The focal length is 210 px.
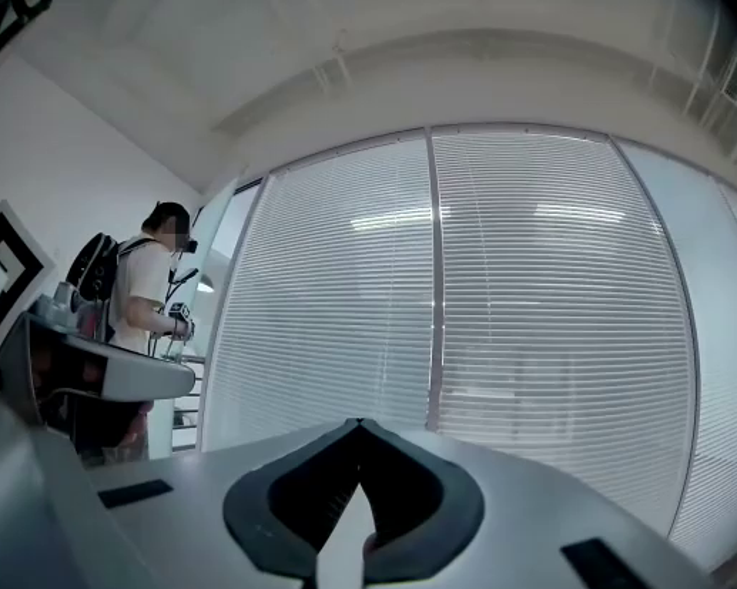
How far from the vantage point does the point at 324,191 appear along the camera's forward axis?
1.19 m

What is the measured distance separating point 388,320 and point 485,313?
0.33 metres

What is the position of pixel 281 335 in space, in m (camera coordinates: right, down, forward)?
(-0.391, 0.184, 0.909)

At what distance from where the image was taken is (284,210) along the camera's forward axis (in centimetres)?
125.7

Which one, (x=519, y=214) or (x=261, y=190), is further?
(x=261, y=190)

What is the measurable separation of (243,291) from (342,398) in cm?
83.7

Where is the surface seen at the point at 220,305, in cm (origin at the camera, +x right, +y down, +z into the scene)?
(-89.4, 5.8, 113.5)

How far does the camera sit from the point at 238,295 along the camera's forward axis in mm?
1112

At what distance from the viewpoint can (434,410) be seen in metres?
0.60

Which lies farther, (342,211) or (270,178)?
(270,178)

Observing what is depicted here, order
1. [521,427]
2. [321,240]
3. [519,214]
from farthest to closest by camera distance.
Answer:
[321,240]
[519,214]
[521,427]

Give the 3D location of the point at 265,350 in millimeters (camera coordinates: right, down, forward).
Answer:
(-475, 254, 910)

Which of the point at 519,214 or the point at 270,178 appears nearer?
the point at 519,214

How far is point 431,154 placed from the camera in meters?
1.02

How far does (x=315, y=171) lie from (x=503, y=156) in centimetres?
110.2

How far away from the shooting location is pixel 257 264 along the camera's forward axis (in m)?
1.15

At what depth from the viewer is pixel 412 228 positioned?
89.0 cm

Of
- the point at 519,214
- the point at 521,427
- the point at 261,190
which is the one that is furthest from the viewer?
the point at 261,190

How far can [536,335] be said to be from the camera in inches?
22.49

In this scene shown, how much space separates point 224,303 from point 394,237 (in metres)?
1.04

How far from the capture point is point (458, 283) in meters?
0.73

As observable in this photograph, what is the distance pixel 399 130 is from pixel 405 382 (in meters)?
1.42

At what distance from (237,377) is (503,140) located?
72.07 inches
